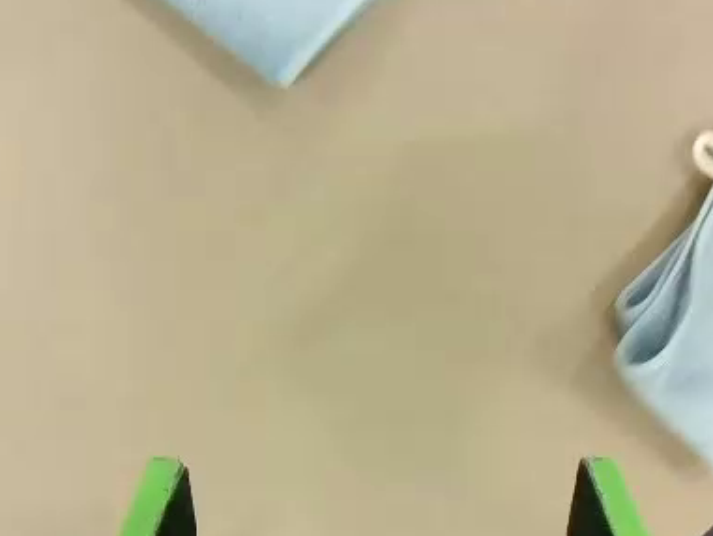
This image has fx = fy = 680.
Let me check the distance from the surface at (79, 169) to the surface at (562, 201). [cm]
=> Roughly 25.7cm.
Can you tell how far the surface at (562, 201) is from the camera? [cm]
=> 36.3cm or so.
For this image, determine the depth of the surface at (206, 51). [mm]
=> Approximately 316mm.
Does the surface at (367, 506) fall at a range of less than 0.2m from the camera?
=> nope
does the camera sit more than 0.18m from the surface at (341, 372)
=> yep
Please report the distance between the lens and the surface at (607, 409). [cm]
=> Roughly 40.4cm from the viewpoint.
